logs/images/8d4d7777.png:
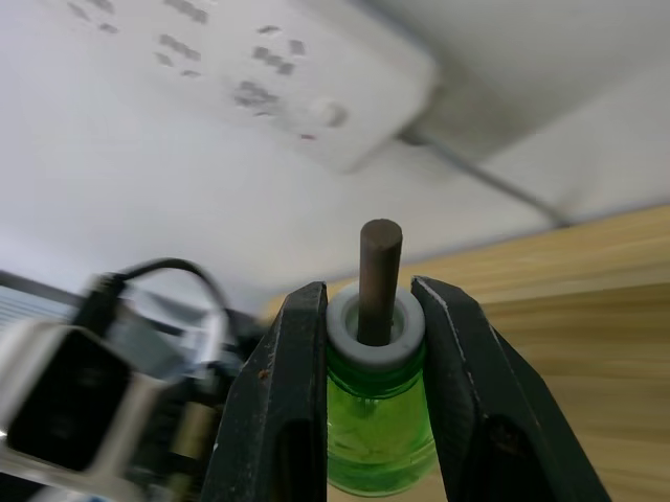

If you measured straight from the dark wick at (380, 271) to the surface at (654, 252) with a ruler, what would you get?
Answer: 27.5 cm
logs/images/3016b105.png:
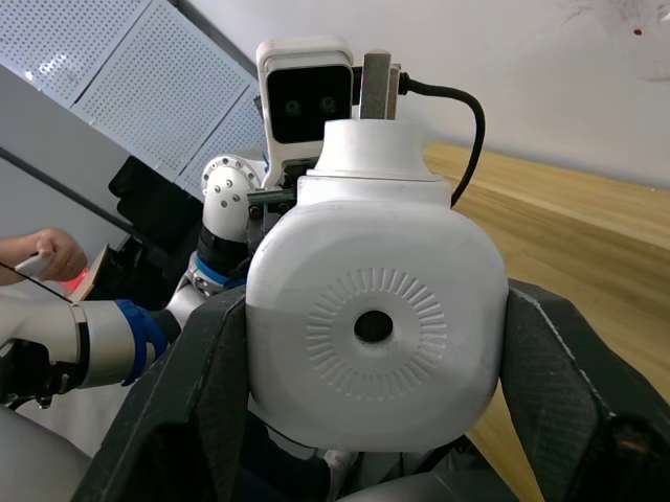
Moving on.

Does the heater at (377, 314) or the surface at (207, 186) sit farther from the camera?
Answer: the surface at (207, 186)
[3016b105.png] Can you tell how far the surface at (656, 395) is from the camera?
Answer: 6.1 cm
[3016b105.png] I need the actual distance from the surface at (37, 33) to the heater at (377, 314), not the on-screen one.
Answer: 156.6 cm
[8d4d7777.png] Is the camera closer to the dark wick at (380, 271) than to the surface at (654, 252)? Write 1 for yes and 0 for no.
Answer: 1
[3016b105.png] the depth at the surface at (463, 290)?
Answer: 8.6 cm
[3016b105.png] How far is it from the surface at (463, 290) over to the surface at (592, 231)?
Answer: 39.8 cm
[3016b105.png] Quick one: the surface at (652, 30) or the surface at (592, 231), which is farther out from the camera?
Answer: the surface at (592, 231)
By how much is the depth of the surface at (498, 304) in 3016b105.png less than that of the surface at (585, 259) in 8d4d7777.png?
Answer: 21.0 cm
